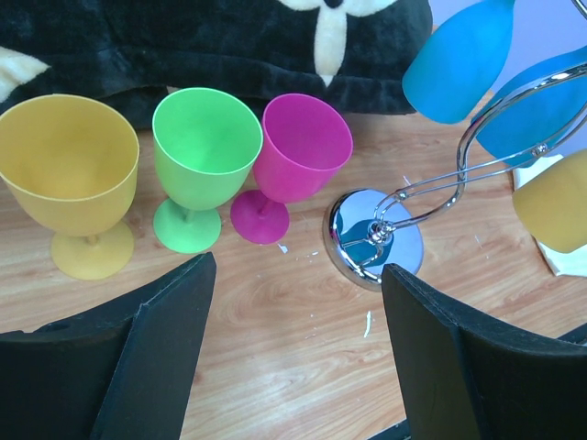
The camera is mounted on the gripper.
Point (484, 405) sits seven centimetres from the camera.
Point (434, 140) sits sixty-five centimetres from the camera.
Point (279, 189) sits thirty-three centimetres from the camera.
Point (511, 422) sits six centimetres from the camera.
